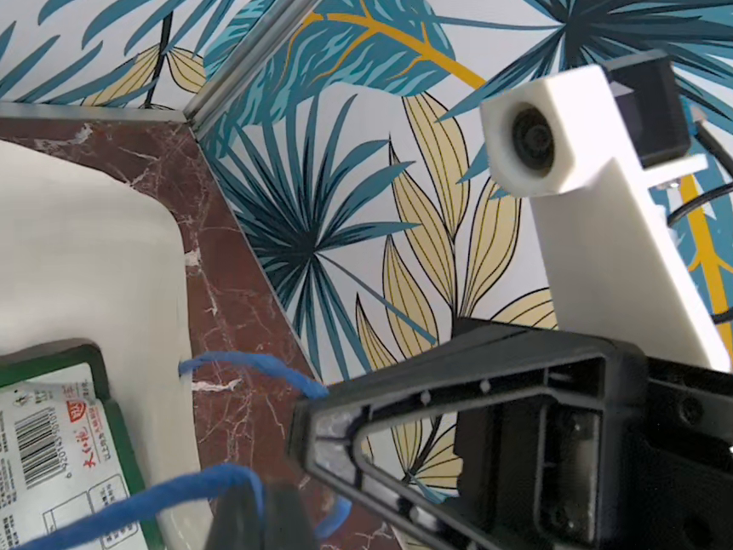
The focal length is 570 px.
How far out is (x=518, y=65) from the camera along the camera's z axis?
646mm

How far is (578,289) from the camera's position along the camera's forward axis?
0.20 metres

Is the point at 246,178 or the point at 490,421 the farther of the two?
the point at 246,178

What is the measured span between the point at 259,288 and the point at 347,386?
0.62m

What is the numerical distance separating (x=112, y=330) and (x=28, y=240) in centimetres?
7.6

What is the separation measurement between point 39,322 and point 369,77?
55.0cm

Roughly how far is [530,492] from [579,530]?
12 millimetres

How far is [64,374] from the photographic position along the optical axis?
12.33 inches

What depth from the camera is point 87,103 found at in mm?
680

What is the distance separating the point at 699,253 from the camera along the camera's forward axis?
24.00 inches

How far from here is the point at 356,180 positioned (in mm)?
763

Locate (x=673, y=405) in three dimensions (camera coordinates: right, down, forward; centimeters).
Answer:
(7.4, 2.9, 16.7)

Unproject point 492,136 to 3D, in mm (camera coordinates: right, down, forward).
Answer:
(39, -42, 188)

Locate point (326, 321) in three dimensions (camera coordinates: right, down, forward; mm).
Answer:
(-62, 58, 825)

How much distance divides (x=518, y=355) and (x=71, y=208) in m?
0.20

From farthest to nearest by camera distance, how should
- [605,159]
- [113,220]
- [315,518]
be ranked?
[315,518] → [113,220] → [605,159]

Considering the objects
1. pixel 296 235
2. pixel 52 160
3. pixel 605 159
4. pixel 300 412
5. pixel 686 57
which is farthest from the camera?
pixel 296 235

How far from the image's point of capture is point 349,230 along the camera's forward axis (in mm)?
782

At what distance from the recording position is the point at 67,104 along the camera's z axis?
0.65 m

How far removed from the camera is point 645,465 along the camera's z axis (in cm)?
16.3

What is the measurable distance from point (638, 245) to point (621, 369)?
0.03m

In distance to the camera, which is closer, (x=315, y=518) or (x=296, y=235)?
(x=315, y=518)

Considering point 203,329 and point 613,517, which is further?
point 203,329
